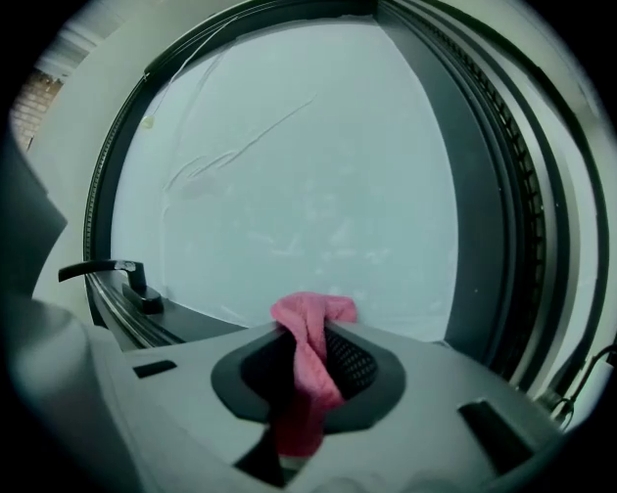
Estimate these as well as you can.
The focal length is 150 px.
point [235, 188] depth value = 153 millimeters.
camera depth of point [251, 235] = 149 millimeters.
farther-by point [266, 134] vs point [383, 315] = 21 millimeters.
point [300, 192] distance from viewpoint = 140 millimeters.
